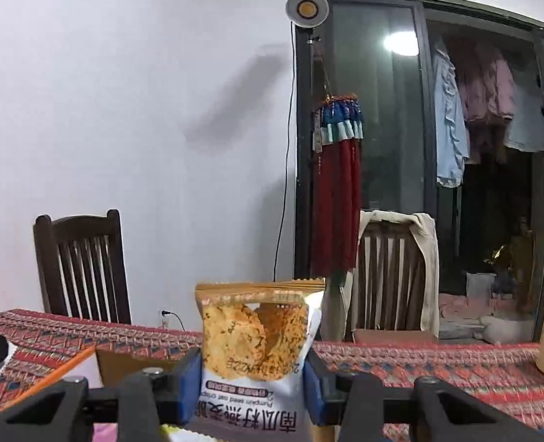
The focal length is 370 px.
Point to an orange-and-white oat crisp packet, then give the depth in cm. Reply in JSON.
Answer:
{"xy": [256, 338], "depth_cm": 11.6}

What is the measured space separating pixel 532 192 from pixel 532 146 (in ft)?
3.498

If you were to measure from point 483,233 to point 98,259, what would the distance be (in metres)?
3.469

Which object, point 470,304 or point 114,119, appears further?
point 470,304

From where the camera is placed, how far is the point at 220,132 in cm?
193.0

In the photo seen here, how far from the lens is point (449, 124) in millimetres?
2280

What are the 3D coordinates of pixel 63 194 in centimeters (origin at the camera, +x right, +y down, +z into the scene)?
(-61.5, -9.6, 96.7)

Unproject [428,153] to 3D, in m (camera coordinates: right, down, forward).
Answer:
(0.880, -0.403, 1.921)

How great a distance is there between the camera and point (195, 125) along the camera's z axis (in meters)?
1.933

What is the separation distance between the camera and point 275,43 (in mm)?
1897

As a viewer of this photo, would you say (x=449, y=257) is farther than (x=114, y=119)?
Yes

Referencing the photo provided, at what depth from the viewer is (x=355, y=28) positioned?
6.492ft

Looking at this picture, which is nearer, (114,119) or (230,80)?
(114,119)

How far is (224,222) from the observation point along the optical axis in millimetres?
1943

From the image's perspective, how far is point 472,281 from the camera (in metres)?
3.242

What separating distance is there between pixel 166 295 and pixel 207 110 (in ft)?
3.302

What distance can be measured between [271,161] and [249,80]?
1.559 feet

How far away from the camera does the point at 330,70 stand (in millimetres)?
2010
